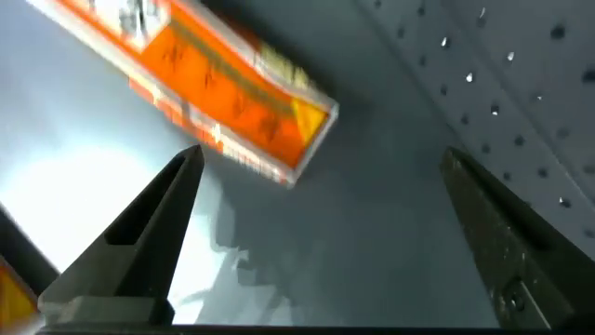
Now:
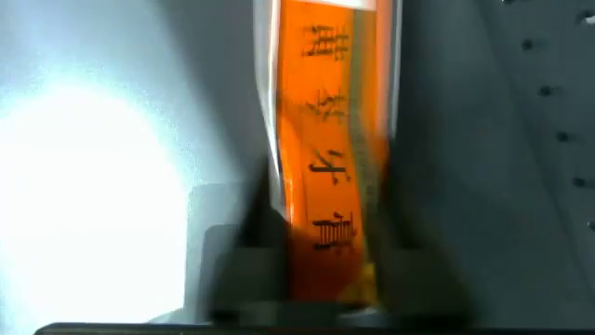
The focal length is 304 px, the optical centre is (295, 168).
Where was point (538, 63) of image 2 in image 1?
[407, 53]
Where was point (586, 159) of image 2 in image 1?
[457, 109]
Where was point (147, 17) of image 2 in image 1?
[132, 92]
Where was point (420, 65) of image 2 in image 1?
[328, 74]
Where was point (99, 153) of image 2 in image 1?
[123, 192]
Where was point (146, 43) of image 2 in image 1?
[136, 110]
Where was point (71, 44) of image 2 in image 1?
[86, 124]
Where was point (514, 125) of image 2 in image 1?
[406, 98]
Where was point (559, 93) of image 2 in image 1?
[426, 69]
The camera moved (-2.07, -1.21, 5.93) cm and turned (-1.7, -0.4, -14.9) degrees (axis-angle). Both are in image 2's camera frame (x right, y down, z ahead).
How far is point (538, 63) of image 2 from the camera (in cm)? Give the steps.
Same point in image 1: (407, 53)
Lens distortion: small
Corrected for the turn = (407, 53) rotated by (1.7, 0.4, 14.9) degrees = (438, 76)
Parallax in x = 438 - 538 = -100 px
Pixels from centre = 438 - 295 = 143 px
Depth = (focal length × move right - pixels from centre × move ahead) / parallax = (304 × (-2.07) - 143 × 5.93) / (-100) = (-629.28 - 847.99) / (-100) = -1477.27 / (-100) = 14.8 cm
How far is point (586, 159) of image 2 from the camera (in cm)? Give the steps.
Same point in image 1: (457, 109)
Lens distortion: small
Corrected for the turn = (457, 109) rotated by (1.7, 0.4, 14.9) degrees = (471, 144)
Parallax in x = 471 - 586 = -115 px
Pixels from centre = 471 - 295 = 176 px
Depth = (focal length × move right - pixels from centre × move ahead) / parallax = (304 × (-2.07) - 176 × 5.93) / (-115) = (-629.28 - 1043.68) / (-115) = -1672.96 / (-115) = 14.5 cm
